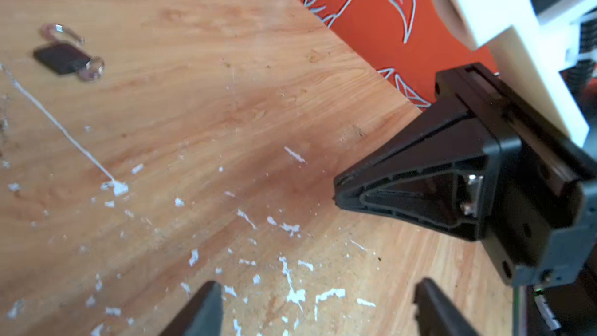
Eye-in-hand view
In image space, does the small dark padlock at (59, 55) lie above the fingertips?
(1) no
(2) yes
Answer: 2
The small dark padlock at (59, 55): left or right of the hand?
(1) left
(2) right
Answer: 1
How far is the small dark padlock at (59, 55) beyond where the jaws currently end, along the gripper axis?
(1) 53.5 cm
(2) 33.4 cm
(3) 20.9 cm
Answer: 3
